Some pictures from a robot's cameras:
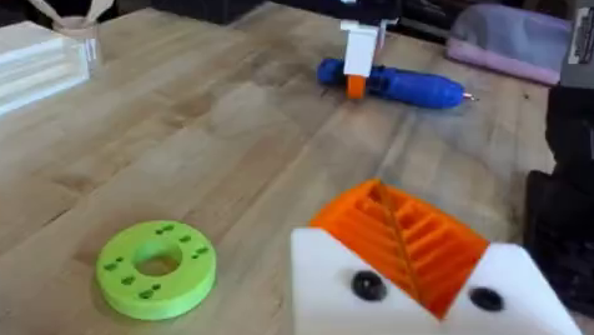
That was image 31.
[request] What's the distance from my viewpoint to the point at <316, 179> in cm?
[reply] 50.6 cm
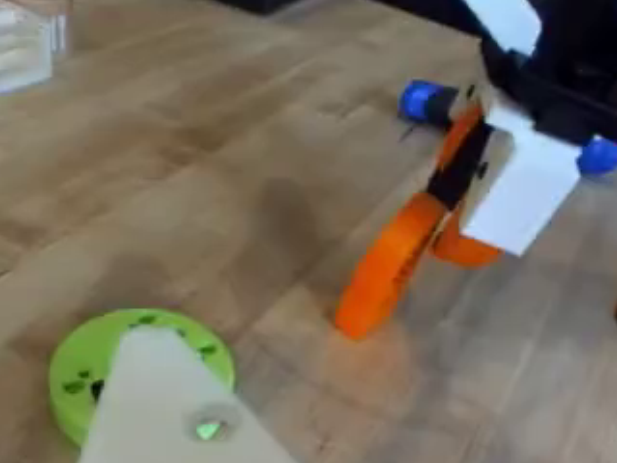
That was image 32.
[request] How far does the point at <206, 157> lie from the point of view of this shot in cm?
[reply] 58.0 cm
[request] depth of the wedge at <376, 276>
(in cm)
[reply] 41.1 cm
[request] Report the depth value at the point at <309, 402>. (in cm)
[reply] 38.2 cm
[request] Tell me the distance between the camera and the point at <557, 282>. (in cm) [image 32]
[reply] 52.5 cm
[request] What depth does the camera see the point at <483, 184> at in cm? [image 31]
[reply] 54.3 cm
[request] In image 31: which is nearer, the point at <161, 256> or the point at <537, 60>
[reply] The point at <161, 256>
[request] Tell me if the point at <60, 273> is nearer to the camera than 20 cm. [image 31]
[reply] No
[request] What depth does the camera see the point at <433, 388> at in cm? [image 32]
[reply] 40.9 cm
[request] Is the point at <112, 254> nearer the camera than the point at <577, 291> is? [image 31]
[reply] Yes
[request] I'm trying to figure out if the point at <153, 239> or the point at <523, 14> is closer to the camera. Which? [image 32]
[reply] The point at <523, 14>
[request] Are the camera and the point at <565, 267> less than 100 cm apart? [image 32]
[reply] Yes
